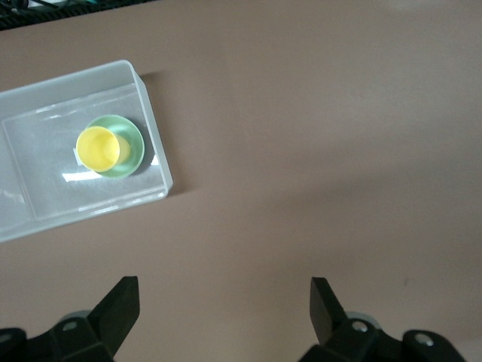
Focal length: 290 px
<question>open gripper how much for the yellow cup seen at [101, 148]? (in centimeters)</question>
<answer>Around 8.5 centimeters</answer>
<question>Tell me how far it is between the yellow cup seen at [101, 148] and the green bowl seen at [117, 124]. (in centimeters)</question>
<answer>Around 5.9 centimeters</answer>
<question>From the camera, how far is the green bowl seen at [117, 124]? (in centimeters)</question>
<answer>Around 55.5 centimeters</answer>
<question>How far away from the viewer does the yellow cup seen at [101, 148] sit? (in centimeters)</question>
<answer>Around 52.7 centimeters</answer>
